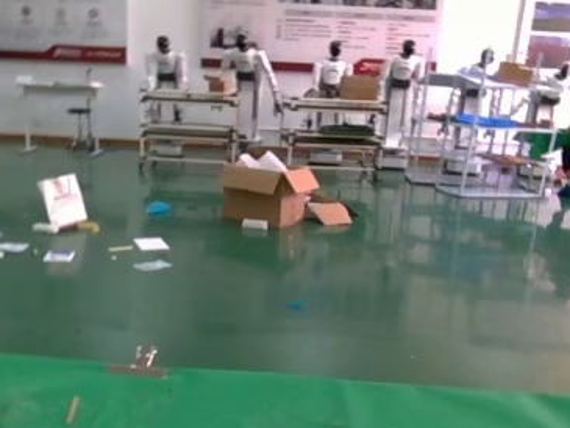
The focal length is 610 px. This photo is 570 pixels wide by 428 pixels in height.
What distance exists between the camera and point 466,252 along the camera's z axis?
4547mm

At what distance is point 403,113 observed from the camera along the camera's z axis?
22.709 feet

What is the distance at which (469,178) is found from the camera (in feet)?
22.523

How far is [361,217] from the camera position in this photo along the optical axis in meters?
5.112

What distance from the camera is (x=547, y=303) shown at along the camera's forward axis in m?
3.660

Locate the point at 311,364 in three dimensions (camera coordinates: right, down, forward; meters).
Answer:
(0.115, 0.651, 2.608)

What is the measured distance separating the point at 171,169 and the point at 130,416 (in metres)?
5.800

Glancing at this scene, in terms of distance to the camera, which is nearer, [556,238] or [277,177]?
[277,177]

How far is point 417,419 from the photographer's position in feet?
2.149

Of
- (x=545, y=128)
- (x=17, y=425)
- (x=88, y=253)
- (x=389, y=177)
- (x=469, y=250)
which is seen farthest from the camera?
(x=389, y=177)

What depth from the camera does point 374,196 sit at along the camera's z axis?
588.1 centimetres

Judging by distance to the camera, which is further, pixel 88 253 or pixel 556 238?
pixel 556 238

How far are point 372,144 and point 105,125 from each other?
9.877 ft

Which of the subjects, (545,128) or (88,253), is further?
(545,128)

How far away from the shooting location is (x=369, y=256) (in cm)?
418.4

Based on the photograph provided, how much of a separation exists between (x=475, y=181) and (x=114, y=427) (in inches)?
260.00

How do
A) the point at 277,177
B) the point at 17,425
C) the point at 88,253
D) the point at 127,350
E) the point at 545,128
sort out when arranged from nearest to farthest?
the point at 17,425
the point at 127,350
the point at 88,253
the point at 277,177
the point at 545,128

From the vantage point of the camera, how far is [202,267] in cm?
367.2

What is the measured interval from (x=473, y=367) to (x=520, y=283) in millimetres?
1430

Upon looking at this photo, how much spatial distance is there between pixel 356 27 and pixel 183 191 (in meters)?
2.876

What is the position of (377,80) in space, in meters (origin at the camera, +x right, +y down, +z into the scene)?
(0.984, -1.425, 6.834)

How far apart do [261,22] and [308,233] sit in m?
3.195

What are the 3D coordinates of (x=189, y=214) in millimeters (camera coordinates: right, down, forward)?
(-745, 9, 4784)
